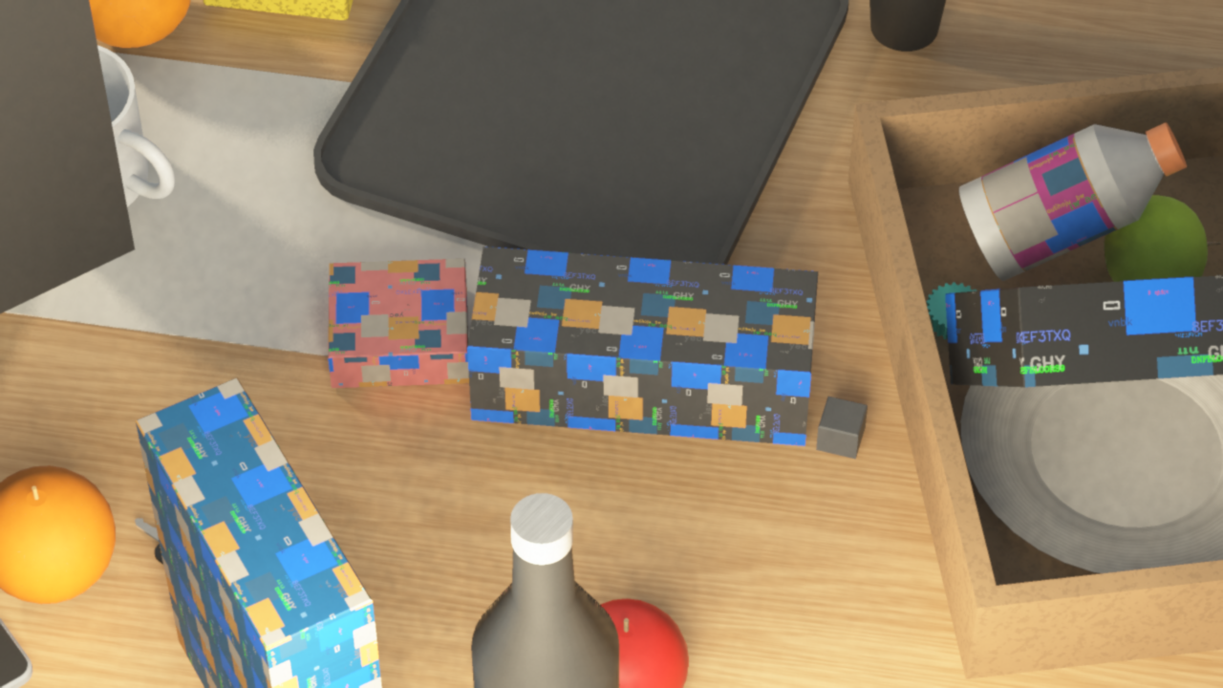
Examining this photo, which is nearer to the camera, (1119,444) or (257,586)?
(257,586)

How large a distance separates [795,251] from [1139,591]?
36.1 cm

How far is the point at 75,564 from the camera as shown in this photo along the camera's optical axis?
6.021 feet

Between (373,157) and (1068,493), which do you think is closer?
(1068,493)

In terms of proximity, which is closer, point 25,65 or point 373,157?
point 25,65

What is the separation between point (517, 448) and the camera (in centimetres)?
194.9

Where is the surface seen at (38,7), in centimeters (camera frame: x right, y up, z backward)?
(-31.3, 18.4, -175.6)

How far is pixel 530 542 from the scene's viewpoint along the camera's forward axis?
1544 millimetres

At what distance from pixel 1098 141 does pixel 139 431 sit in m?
0.62

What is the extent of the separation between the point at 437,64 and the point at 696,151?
18.7cm

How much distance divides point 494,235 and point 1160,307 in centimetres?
45.4

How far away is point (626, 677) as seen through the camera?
1783 millimetres

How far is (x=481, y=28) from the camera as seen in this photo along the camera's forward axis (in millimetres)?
2156

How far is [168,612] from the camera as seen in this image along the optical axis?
73.88 inches

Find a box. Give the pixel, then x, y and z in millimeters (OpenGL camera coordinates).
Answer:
(397, 323), at (-131, 13, -1965)

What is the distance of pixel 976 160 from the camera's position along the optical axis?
2.06 meters

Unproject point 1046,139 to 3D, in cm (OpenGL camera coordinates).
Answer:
(27.8, 13.1, -205.2)

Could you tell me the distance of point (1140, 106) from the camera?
6.688 ft

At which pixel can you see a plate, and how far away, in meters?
[1104,468], 1.931 meters
